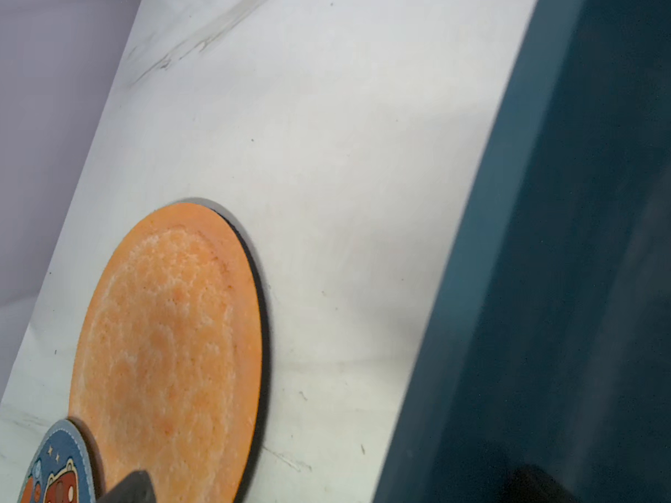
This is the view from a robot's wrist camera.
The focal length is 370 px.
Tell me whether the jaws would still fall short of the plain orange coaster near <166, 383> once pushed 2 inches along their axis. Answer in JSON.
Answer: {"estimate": true}
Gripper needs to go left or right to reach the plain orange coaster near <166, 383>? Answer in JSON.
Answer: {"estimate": "left"}
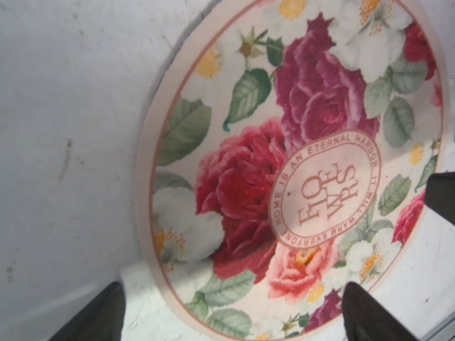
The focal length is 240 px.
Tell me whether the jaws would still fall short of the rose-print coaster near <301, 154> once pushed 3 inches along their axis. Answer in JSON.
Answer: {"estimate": false}
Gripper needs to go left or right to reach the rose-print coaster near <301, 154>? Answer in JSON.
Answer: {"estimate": "right"}
